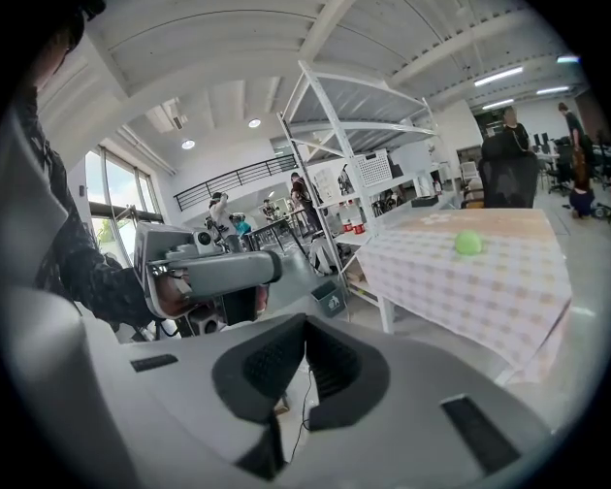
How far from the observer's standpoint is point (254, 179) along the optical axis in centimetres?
576.2

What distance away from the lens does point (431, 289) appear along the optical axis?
403 millimetres

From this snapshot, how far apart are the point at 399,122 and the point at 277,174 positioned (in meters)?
5.286

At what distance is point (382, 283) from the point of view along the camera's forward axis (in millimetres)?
646

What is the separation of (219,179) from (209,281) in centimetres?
674.1

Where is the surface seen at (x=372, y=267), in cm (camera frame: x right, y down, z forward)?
(32.8, 11.2, 67.1)

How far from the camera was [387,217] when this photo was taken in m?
1.433

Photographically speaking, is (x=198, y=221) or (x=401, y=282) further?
(x=198, y=221)

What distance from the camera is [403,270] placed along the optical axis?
49.9 centimetres

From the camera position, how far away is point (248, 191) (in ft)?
18.883

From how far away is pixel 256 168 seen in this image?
563.7 cm

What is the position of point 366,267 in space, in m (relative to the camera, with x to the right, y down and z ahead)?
(0.314, 0.119, 0.722)

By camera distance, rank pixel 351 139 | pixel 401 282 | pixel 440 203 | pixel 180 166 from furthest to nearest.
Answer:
pixel 180 166 → pixel 440 203 → pixel 351 139 → pixel 401 282

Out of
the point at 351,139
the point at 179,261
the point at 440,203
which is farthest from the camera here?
the point at 440,203

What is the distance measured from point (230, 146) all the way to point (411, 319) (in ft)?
24.042

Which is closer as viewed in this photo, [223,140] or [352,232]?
[352,232]

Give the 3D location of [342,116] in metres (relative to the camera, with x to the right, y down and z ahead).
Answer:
(0.395, -1.356, 1.231)

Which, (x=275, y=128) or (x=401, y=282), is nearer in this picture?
(x=401, y=282)

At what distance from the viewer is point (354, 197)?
844mm

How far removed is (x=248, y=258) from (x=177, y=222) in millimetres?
6540

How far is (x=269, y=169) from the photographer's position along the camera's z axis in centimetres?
582.7

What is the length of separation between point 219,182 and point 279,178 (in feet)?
8.411

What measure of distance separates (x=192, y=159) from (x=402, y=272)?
7.324 m
